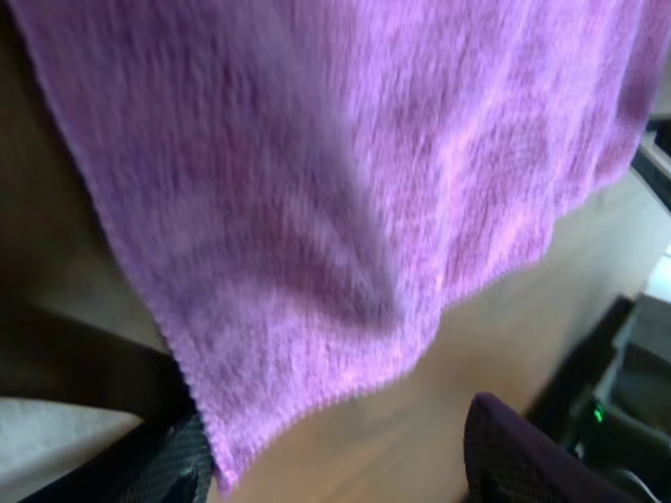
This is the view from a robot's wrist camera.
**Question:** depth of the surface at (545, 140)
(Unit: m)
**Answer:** 0.152 m

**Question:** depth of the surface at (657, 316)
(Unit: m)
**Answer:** 3.305 m

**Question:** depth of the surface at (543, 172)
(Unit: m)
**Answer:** 0.154 m

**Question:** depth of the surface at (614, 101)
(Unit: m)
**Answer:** 0.209 m

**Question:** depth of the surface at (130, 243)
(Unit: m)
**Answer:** 0.069 m

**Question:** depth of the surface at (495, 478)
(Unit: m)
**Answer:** 0.079 m

